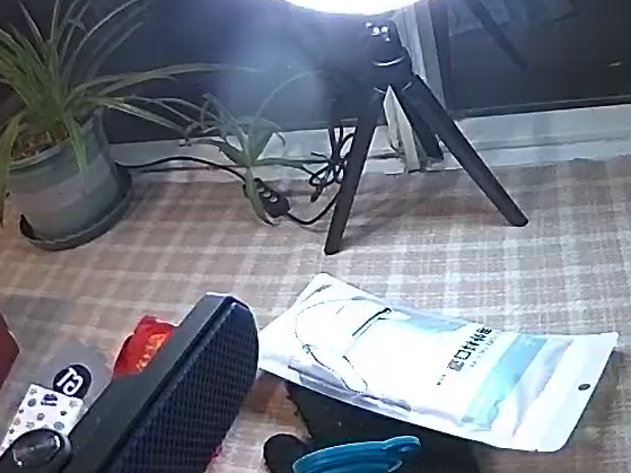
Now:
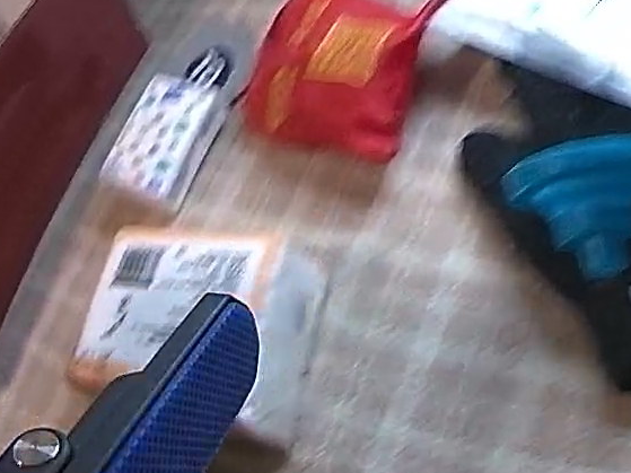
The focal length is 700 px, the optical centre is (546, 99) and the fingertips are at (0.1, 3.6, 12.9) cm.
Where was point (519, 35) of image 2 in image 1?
[299, 370]
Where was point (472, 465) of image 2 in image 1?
out of view
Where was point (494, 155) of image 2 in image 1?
[289, 451]
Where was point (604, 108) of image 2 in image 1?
[363, 416]
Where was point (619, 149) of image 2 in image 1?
[363, 449]
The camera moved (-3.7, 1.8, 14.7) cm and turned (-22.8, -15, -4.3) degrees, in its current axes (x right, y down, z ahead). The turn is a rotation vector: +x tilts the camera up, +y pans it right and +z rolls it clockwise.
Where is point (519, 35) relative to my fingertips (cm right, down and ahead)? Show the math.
Same point in image 1: (299, 370)
Lens distortion: too large to triangulate
Depth by eye ≈ 33.7 cm
Right of the camera = (x - centre x) × depth / focal length = (519 - 546) × 33.7 / 700 = -1.3 cm
Down from the camera = (y - centre y) × depth / focal length = (35 - 99) × 33.7 / 700 = -3.1 cm
From the fingertips = (right, down, depth) - fingertips = (-1.3, -3.1, 33.7) - (0.1, 3.6, 12.9) = (-1.4, -6.7, 20.8) cm
Would the fingertips close on that exact spot? no
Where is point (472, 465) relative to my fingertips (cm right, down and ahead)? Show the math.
Same point in image 1: out of view, so can't triangulate
Depth by eye ≈ 23.9 cm
Right of the camera ≈ -2.8 cm
Down from the camera ≈ 13.9 cm
From the fingertips = (right, down, depth) - fingertips = (-2.8, 13.9, 23.9) - (0.1, 3.6, 12.9) = (-2.9, 10.3, 11.0) cm
Would the fingertips close on that exact spot? no
